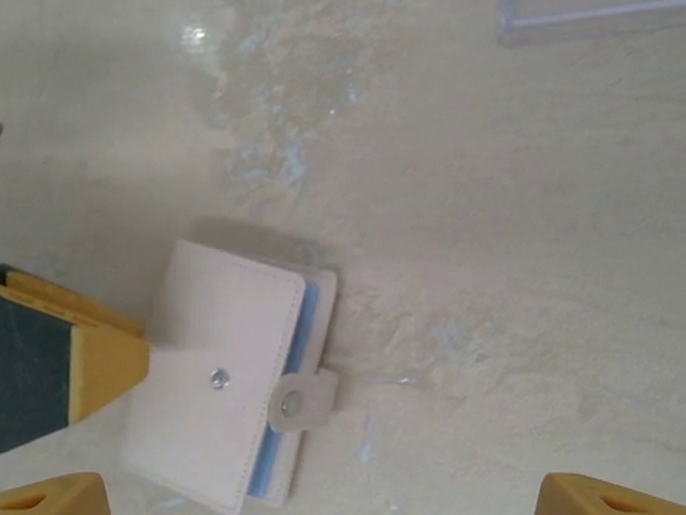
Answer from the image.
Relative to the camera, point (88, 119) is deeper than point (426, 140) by 61 mm.
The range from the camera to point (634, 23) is 252 mm.
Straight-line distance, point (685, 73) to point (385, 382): 170 mm.
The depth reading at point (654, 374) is 227 mm.
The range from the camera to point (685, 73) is 243 mm.
